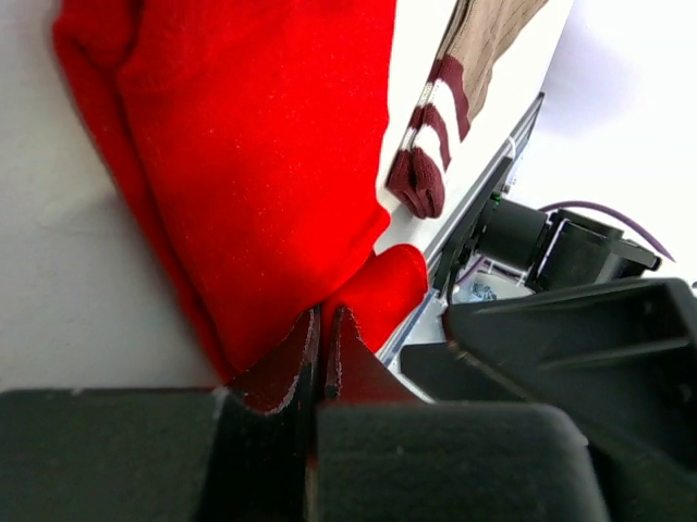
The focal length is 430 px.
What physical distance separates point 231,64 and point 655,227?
73.8cm

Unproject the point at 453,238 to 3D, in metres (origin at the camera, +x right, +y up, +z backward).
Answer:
(0.093, 0.022, -0.371)

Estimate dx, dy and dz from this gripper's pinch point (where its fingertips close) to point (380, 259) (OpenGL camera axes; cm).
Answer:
(1.8, 1.9, -1.0)

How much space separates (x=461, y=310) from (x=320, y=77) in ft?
0.299

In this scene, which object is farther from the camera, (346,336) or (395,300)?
(395,300)

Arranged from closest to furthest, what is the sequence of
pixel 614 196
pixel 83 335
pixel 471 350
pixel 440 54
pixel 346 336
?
pixel 83 335
pixel 346 336
pixel 471 350
pixel 440 54
pixel 614 196

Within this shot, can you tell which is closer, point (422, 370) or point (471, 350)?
point (471, 350)

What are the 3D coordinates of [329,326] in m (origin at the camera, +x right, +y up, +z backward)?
(-0.005, -0.018, -0.122)

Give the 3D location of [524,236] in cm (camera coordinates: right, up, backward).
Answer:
(17.0, 2.6, -40.8)

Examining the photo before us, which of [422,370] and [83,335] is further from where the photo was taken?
[422,370]

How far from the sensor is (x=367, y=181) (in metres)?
0.137

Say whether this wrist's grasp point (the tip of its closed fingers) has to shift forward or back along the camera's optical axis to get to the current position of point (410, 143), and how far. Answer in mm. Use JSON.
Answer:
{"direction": "forward", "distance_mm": 28}

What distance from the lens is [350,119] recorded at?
112mm

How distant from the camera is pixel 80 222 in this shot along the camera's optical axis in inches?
2.58

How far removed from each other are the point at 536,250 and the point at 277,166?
1.227 feet

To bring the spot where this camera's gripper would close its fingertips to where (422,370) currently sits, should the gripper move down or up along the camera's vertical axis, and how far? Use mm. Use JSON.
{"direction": "down", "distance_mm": 30}

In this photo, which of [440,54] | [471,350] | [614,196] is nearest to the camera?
[471,350]

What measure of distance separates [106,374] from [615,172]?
70.7 cm

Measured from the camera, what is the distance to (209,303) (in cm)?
9.5

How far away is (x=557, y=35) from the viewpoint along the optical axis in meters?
0.500

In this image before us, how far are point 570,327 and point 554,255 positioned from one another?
0.885 ft

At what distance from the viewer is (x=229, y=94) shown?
0.075 meters

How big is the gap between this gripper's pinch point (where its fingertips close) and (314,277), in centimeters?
2.6

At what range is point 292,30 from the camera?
8.2cm

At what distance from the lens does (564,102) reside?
1.964 feet

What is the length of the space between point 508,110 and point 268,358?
38.1 cm

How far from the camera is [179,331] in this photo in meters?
0.098
